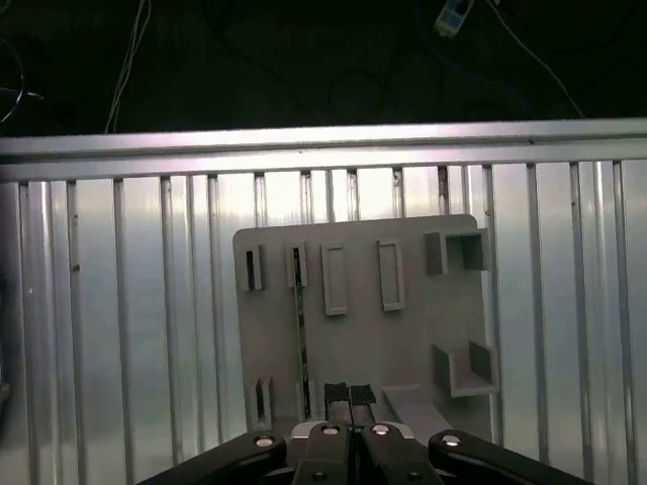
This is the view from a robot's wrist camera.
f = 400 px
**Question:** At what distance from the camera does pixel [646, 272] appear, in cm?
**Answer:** 35.3cm

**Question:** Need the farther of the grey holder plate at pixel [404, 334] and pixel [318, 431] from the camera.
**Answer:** The grey holder plate at pixel [404, 334]

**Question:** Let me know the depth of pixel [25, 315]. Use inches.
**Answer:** 13.1in

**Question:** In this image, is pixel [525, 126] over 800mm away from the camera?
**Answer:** No

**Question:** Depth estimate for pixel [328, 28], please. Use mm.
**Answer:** 1171mm

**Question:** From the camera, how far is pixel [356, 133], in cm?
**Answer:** 34.5cm

